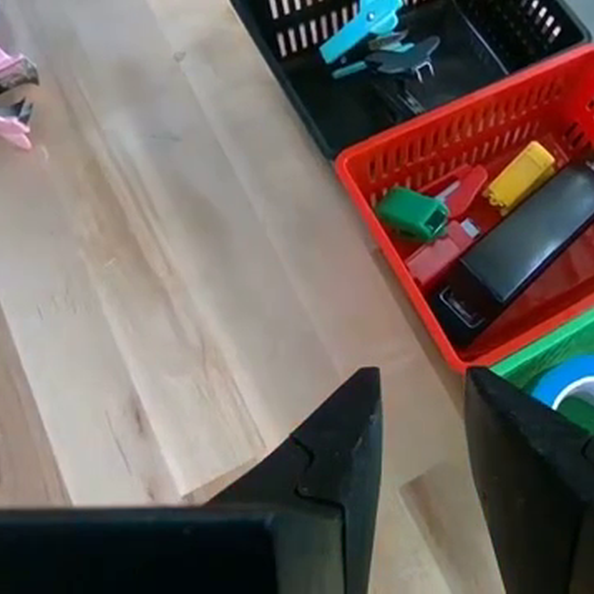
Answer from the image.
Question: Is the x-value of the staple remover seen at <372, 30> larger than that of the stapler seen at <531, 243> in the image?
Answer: no

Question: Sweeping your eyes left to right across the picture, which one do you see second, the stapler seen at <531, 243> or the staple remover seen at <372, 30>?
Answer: the stapler

